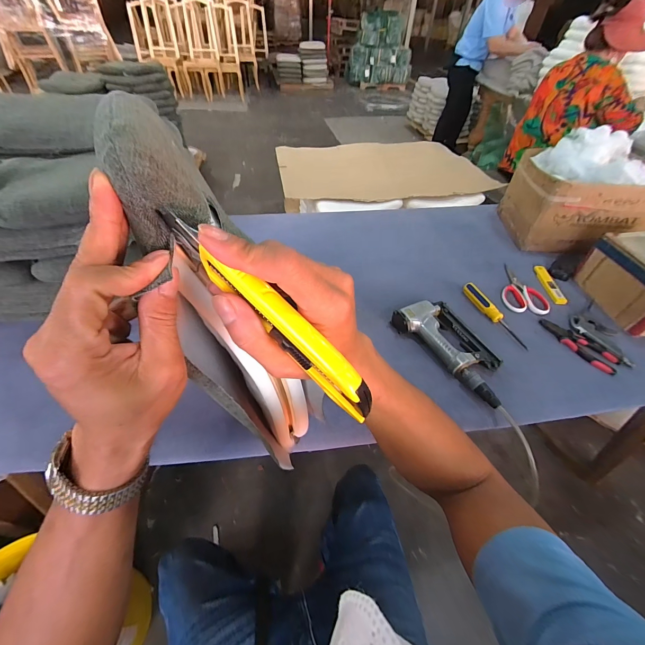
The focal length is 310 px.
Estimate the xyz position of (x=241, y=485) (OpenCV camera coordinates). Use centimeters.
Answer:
(-29.6, 59.4, 111.8)

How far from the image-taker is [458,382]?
57.8 cm

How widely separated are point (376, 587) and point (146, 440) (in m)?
0.539

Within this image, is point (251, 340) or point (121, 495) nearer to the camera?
point (251, 340)

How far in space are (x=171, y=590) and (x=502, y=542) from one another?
2.007ft

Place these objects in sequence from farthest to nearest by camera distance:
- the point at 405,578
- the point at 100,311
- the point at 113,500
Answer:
1. the point at 405,578
2. the point at 113,500
3. the point at 100,311

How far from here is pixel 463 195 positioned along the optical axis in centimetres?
167.1

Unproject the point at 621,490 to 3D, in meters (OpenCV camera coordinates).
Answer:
(1.039, 0.584, 1.066)

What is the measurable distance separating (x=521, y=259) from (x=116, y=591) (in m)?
0.997

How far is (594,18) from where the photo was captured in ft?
5.346

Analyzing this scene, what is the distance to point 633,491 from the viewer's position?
106.2cm

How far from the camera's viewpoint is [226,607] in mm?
519

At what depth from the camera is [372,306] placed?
0.730 meters

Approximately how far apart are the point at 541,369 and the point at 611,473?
2.841 feet

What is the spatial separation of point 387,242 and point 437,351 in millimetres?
416

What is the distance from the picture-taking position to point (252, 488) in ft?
3.647

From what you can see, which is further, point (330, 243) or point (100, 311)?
point (330, 243)

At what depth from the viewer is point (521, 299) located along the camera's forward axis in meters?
0.728

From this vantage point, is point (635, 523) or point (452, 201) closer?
point (635, 523)

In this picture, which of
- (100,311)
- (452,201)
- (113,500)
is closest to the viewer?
(100,311)

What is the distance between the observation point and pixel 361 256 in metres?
0.871

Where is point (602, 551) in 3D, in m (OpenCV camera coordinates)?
(0.891, 0.728, 0.977)

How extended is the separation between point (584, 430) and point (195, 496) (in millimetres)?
1479
